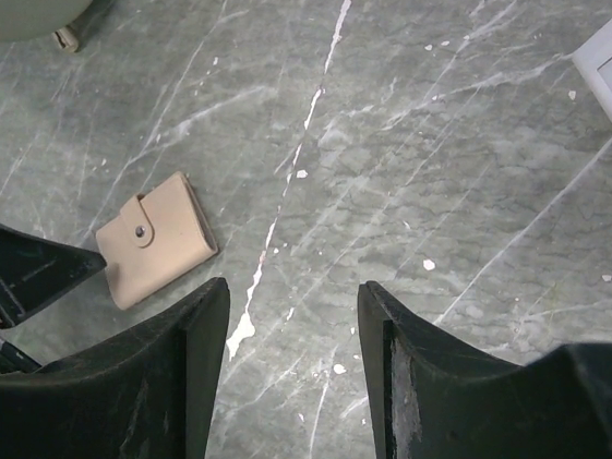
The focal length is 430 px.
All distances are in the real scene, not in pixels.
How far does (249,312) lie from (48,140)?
29.0cm

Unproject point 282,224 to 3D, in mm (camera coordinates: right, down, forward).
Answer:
(-18, -4, 322)

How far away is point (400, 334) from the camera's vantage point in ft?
0.300

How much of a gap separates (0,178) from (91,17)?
19.9cm

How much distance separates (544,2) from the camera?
261 mm

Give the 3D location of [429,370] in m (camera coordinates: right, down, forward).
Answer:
(0.020, 0.023, 0.068)

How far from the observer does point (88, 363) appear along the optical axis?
0.257 feet

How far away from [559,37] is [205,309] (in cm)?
26.4

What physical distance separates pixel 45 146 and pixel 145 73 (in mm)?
143

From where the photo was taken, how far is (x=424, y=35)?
0.289 meters

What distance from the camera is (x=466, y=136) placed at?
0.273 m

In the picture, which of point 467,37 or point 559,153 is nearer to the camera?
point 559,153

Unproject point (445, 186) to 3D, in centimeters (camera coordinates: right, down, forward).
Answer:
(9.0, -2.7, 27.6)

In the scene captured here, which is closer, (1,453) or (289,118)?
(1,453)

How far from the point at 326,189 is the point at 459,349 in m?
0.234

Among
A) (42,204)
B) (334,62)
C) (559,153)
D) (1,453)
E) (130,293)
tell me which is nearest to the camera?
(1,453)

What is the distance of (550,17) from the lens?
25.9cm

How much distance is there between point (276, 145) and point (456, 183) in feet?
0.445

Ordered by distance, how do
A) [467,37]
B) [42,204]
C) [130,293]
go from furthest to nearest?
[42,204] > [130,293] > [467,37]

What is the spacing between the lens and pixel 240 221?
33.7 cm

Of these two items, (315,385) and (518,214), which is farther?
(315,385)

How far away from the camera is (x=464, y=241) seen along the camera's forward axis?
0.883 ft

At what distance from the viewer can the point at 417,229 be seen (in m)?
0.282
